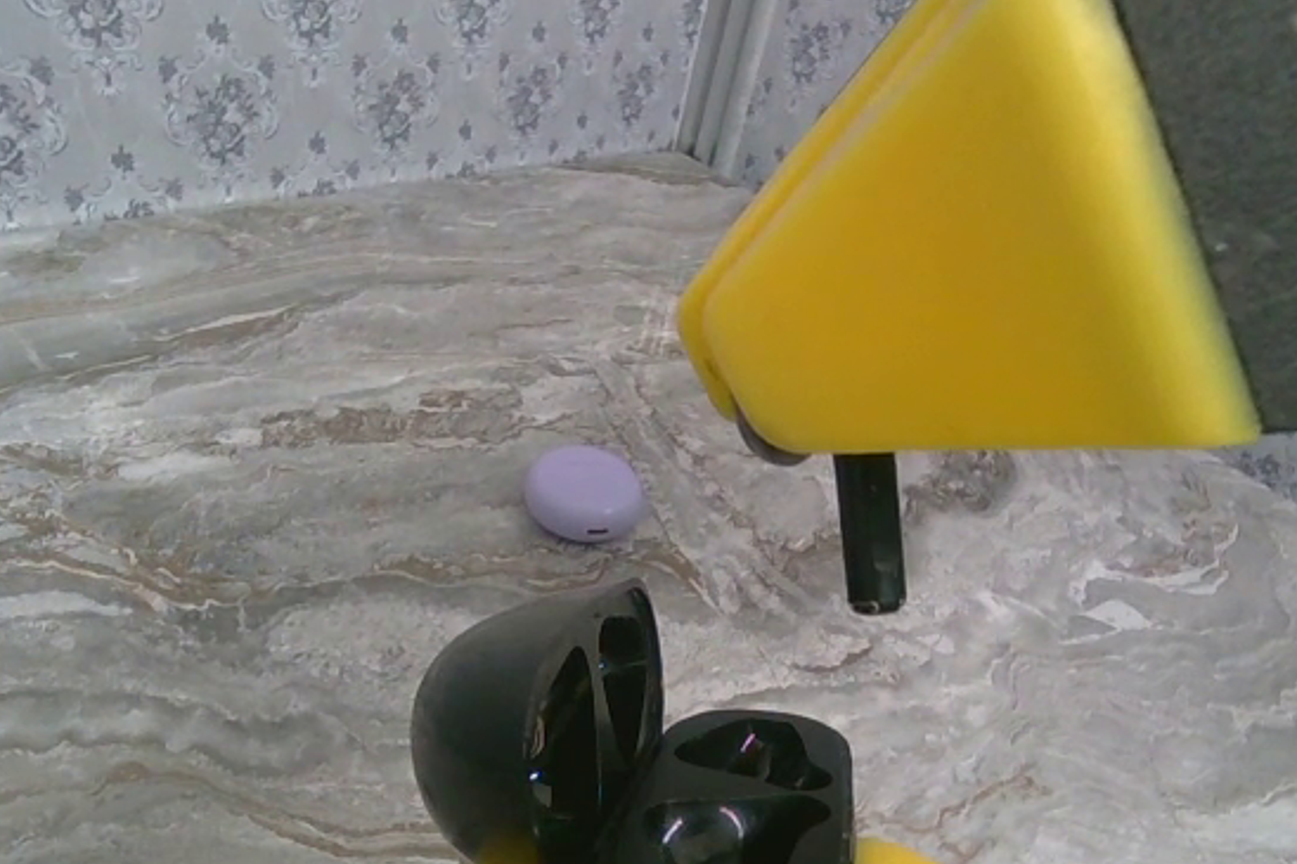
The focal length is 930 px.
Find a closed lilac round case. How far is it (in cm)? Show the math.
Location: (583, 493)
Edge pixels: (524, 494), (644, 494)
Size in pixels = 644 - 524 = 120 px
Physical size ≈ 5.0 cm
Distance = focal length × physical size / size in pixels = 930 × 5.0 / 120 = 38.8 cm
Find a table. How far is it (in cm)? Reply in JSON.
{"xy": [216, 772], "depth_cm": 27.2}
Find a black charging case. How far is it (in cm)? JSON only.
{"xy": [725, 820], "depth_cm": 7.9}
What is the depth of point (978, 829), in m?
0.328
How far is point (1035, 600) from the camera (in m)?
0.437
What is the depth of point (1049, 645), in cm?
41.5
